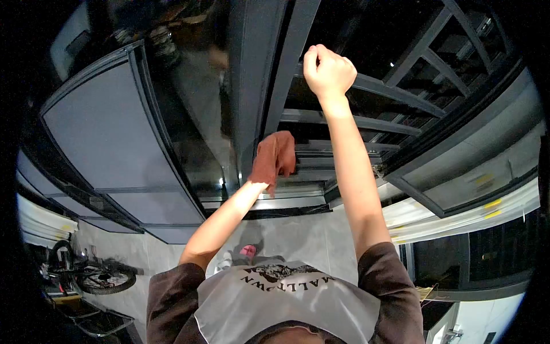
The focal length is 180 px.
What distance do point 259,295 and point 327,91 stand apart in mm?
327

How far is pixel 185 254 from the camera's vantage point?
27.1 cm

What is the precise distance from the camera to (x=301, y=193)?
4.009ft

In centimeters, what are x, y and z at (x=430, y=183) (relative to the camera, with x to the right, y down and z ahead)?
(68.9, 3.2, 61.4)

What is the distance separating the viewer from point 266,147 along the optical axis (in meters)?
0.33

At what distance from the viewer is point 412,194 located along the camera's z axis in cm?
68.8

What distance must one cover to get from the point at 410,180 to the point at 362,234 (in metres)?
0.59

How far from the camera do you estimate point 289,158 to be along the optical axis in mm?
417

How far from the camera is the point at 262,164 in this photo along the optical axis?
0.33 metres

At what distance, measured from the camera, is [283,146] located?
1.278 feet

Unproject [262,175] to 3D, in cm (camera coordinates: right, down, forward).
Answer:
(-4.1, -0.2, 32.9)

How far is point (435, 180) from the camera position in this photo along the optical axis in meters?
0.59

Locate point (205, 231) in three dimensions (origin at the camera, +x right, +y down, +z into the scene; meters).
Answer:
(-0.151, 0.103, 0.299)

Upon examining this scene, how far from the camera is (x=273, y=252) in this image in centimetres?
121.6
